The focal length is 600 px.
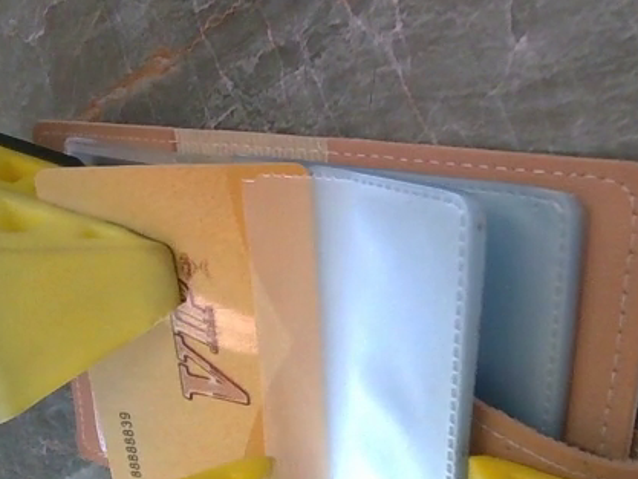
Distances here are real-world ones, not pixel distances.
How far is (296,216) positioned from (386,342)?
0.091 ft

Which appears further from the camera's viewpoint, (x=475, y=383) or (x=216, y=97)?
(x=216, y=97)

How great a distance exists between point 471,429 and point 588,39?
61mm

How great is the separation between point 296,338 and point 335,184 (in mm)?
31

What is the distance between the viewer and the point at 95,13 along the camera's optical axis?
0.156 metres

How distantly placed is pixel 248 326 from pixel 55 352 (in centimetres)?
3.5

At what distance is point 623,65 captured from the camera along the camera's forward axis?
0.079 meters

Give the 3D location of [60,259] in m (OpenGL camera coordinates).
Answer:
(-0.045, -0.004, -0.108)

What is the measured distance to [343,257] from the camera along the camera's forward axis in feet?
0.334

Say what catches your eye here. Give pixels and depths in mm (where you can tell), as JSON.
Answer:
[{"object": "gold card", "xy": [166, 358], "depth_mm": 129}, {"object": "clear sleeve", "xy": [387, 358]}]

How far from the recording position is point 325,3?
11.0cm

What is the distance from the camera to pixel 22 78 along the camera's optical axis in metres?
0.187

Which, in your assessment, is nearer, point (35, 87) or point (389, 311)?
point (389, 311)

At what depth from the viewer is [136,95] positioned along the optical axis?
0.499 ft

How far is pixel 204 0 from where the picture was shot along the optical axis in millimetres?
130

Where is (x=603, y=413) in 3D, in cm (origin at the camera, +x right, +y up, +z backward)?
(4.3, -2.7, -8.7)

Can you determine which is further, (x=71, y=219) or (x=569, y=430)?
(x=71, y=219)

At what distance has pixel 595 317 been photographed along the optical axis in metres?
0.086
